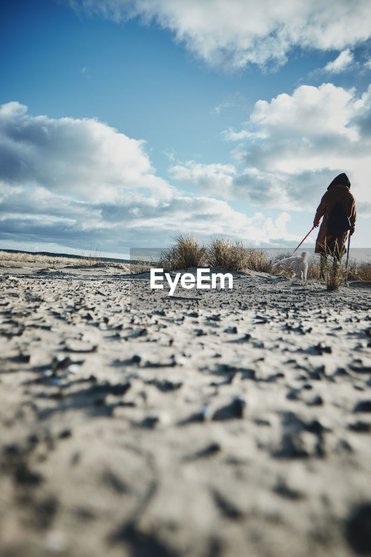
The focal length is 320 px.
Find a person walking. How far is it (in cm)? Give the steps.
Location: (335, 220)
Edge pixels: (323, 276), (343, 172)
Apparent size = sqrt((343 - 323)**2 + (276 - 172)**2) = 106 px
Physical size ~ 162.5 cm
Distance from the camera = focal length * physical size / apparent size = 320 * 162.5 / 106 = 490.6 cm
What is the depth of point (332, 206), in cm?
497.1
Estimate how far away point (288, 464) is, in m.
1.378
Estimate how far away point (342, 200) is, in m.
4.883
